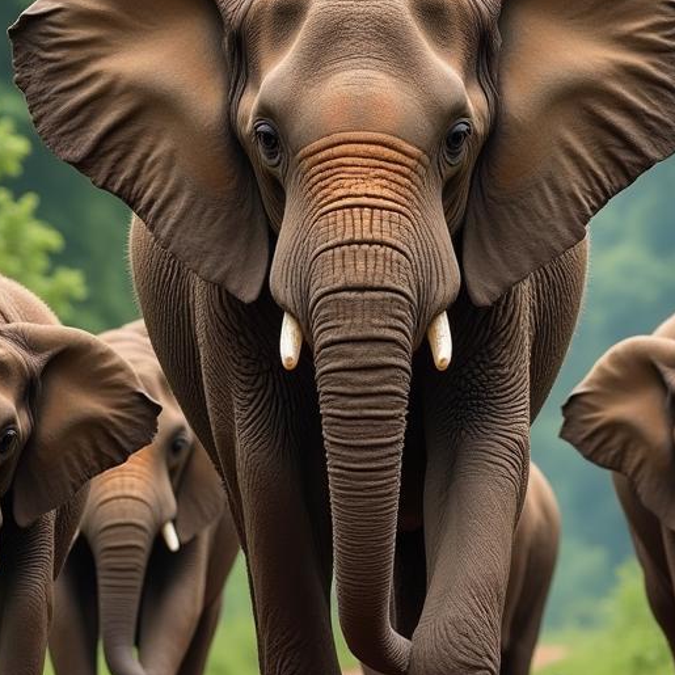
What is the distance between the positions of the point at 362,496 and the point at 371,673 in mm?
11798

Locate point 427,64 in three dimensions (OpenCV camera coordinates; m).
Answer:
(0.32, -0.98, 16.24)

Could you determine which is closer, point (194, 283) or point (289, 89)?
point (289, 89)

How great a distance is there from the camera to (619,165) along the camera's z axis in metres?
18.1

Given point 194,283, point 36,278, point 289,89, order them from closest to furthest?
point 289,89 → point 194,283 → point 36,278

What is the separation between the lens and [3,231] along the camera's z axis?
5467cm

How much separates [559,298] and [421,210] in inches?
192

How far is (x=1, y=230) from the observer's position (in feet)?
179

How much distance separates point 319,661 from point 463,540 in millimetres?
1011

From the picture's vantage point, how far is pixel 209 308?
18362 mm

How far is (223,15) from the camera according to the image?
18009 mm

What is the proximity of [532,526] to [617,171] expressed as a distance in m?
14.1

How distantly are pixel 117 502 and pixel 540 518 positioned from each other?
244 inches

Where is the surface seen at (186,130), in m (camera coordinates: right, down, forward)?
(-0.59, -0.81, 17.86)

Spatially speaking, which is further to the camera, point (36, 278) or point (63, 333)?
point (36, 278)

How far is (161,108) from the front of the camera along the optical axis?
1808 cm

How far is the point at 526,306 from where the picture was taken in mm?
18433

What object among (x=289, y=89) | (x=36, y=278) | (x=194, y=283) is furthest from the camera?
(x=36, y=278)

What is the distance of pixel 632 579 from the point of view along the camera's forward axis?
6801 centimetres

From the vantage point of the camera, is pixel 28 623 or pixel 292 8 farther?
pixel 28 623

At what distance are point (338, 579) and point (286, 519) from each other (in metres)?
1.78

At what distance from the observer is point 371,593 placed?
15.4 m

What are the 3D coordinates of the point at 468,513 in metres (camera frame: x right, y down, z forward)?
(0.48, 0.65, 16.78)
